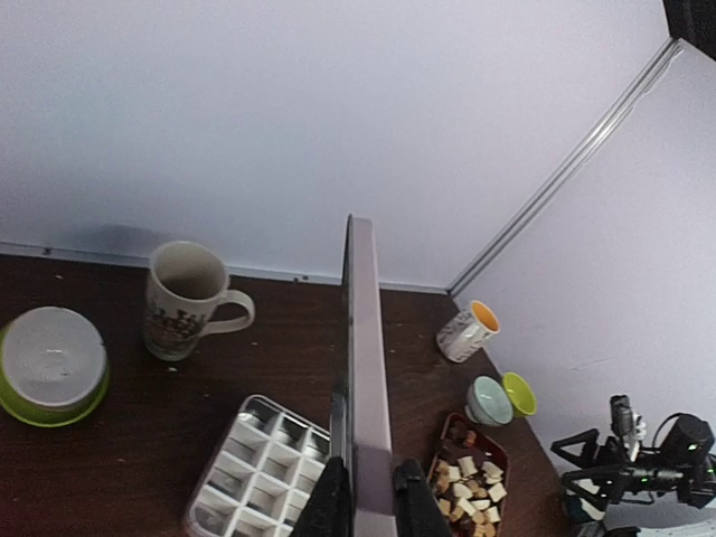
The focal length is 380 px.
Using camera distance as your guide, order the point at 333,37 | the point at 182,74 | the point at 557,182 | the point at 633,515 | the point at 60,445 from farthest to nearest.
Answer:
the point at 557,182 → the point at 633,515 → the point at 333,37 → the point at 182,74 → the point at 60,445

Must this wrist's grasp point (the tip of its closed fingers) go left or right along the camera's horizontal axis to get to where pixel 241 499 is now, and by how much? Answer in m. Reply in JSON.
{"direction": "left", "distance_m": 0.125}

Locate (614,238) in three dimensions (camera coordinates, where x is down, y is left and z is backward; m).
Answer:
(-0.095, -0.572, -0.742)

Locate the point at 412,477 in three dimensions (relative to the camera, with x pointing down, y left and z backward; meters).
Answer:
(0.046, -0.011, -0.080)

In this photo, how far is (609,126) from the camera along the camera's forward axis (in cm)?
74.7

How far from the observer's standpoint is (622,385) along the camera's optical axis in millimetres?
694

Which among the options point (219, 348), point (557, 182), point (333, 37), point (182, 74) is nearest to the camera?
point (182, 74)

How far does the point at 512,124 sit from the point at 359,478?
2.449 feet

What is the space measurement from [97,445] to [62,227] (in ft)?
1.030

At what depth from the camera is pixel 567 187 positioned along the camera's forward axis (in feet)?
2.744

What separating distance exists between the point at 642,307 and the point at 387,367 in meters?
0.582

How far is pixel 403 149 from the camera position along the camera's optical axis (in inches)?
23.99

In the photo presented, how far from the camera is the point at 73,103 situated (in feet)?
1.029

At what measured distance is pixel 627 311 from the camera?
0.708 m

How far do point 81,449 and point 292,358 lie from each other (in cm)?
33.3

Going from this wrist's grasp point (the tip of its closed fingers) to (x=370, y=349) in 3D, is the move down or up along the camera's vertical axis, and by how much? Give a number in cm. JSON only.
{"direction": "up", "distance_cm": 3.2}

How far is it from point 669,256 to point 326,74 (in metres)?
0.773

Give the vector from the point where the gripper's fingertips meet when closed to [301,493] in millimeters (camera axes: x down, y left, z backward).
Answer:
(173, 71, -257)

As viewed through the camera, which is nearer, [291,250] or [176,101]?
[176,101]

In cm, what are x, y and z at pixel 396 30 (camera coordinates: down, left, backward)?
(-33.8, -3.9, -43.5)

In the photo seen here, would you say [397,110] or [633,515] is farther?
[633,515]

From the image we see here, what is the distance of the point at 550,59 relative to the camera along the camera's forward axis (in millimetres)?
568

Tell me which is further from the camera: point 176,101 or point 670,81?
point 670,81

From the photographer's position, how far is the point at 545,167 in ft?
2.709

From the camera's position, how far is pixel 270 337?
0.564 meters

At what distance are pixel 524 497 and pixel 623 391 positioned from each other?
1.079 feet

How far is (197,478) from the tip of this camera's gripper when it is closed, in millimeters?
366
